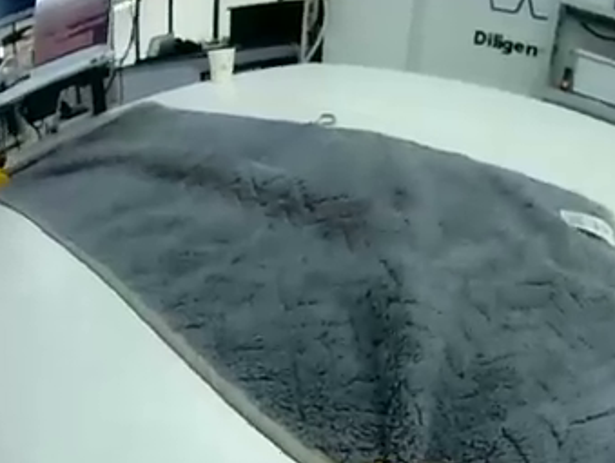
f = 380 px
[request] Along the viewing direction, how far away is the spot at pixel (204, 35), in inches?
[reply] Approx. 170.5in.
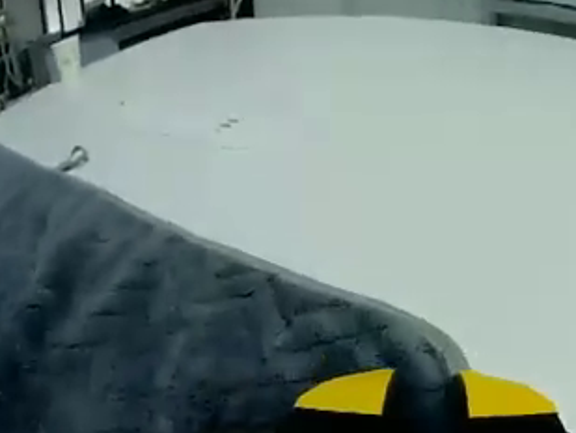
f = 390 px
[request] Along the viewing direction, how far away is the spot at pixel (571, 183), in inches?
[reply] Approx. 7.7in.
